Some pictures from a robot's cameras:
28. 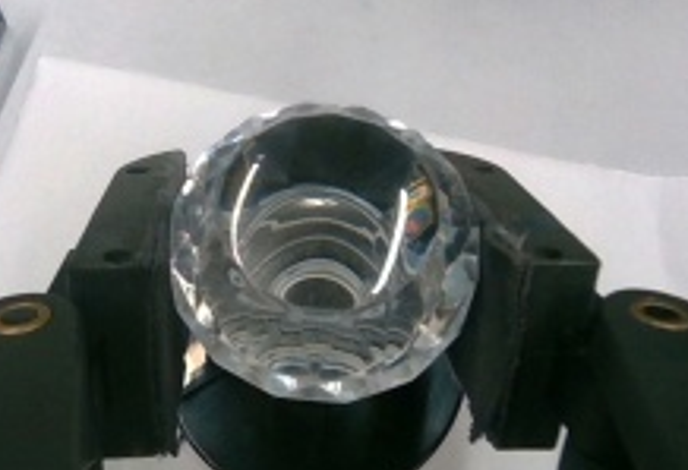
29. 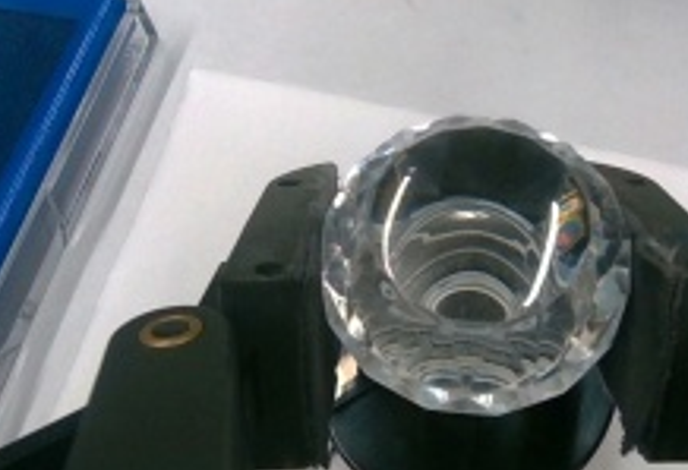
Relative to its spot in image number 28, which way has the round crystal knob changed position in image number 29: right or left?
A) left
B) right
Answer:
B)
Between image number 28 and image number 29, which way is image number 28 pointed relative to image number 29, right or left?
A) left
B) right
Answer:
B)
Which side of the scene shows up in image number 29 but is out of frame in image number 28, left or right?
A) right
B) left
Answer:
B)
